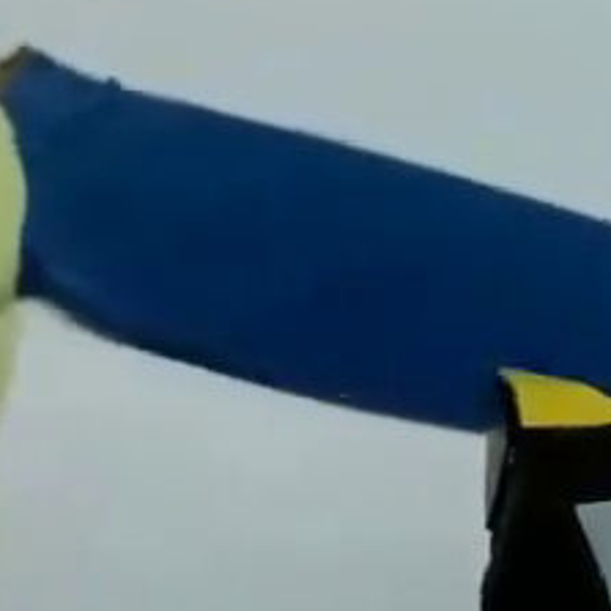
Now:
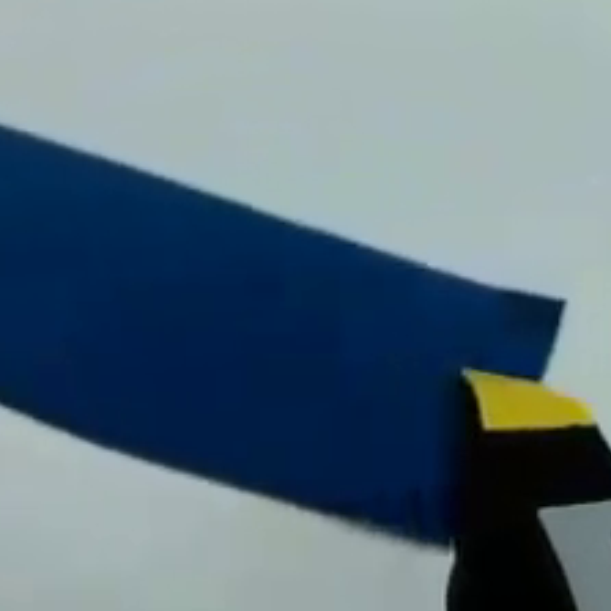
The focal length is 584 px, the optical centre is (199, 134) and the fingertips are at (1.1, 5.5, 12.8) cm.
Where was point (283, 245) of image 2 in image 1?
[478, 212]
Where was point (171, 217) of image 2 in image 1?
[364, 187]
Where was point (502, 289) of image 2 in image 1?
out of view
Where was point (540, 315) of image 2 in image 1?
out of view
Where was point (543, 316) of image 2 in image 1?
out of view
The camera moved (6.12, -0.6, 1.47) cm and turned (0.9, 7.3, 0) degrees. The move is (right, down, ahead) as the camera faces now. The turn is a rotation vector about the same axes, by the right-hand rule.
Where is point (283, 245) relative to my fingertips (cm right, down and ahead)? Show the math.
In image 1: (478, 212)
Lens distortion: too large to triangulate
Depth ~ 21.1 cm
Right of the camera = (x - centre x) * depth / focal length = (283 - 199) * 21.1 / 584 = 3.0 cm
Down from the camera = (y - centre y) * depth / focal length = (245 - 134) * 21.1 / 584 = 4.0 cm
From the fingertips = (right, down, depth) - fingertips = (3.0, 4.0, 21.1) - (1.1, 5.5, 12.8) = (1.9, -1.5, 8.3) cm
Is that point where the fingertips would close? no
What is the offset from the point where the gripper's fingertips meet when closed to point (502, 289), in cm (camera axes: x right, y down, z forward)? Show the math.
In image 1: out of view, so can't triangulate
Depth ~ 17.1 cm
Right of the camera ~ 10.1 cm
Down from the camera ~ 5.2 cm
From the fingertips = (right, down, depth) - fingertips = (10.1, 5.2, 17.1) - (1.1, 5.5, 12.8) = (9.0, -0.3, 4.3) cm
Is that point where the fingertips would close? no
